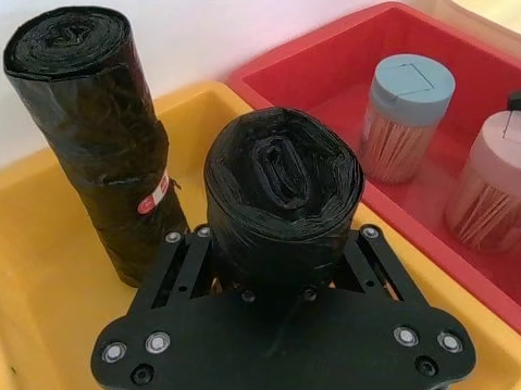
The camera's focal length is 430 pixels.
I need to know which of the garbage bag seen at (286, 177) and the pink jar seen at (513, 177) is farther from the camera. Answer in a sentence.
Of the garbage bag seen at (286, 177) and the pink jar seen at (513, 177), the one sitting further away is the pink jar.

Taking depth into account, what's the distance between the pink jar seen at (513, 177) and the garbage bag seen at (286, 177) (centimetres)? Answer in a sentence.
The estimated distance from the garbage bag seen at (286, 177) to the pink jar seen at (513, 177) is 17.5 centimetres.

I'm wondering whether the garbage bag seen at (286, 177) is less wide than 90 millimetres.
Yes

